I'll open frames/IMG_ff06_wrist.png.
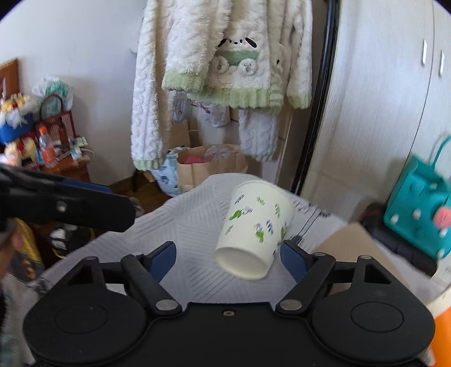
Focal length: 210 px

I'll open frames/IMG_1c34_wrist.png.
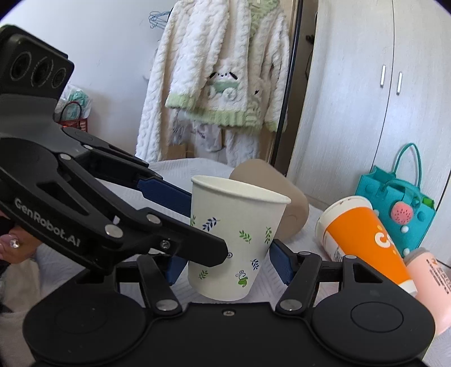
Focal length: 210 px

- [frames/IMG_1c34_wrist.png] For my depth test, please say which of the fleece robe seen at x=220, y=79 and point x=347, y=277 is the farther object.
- Looks like the fleece robe seen at x=220, y=79.
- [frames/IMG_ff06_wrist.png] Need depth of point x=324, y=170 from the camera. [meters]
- The depth is 0.76 metres.
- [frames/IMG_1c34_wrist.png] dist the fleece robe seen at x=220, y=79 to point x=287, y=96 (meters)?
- My estimate is 0.23 metres.
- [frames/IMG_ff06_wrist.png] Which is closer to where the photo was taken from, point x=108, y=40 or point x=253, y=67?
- Point x=253, y=67 is closer.
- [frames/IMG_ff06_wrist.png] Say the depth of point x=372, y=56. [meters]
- Somewhere near 0.45 metres.
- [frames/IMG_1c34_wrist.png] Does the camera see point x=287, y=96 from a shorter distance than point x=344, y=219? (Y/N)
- N
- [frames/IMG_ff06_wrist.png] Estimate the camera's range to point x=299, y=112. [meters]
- Depth: 0.89 metres.
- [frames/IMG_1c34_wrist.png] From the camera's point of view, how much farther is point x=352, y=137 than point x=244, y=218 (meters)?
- Looks like 0.59 metres.
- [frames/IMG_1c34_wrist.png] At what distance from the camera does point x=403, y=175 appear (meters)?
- Depth: 0.59 metres.
